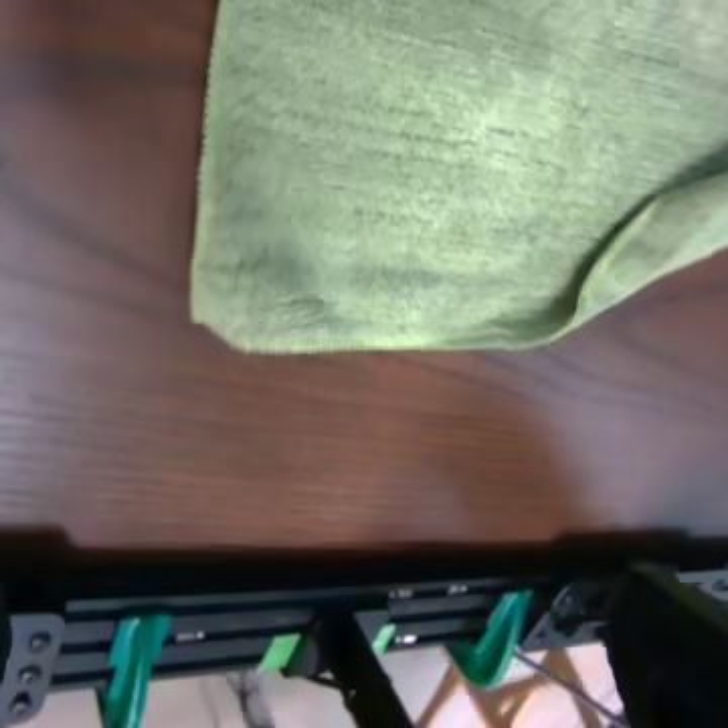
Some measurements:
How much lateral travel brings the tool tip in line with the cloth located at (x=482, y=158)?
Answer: right by 70 mm
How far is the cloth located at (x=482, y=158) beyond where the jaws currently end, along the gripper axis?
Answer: ~183 mm
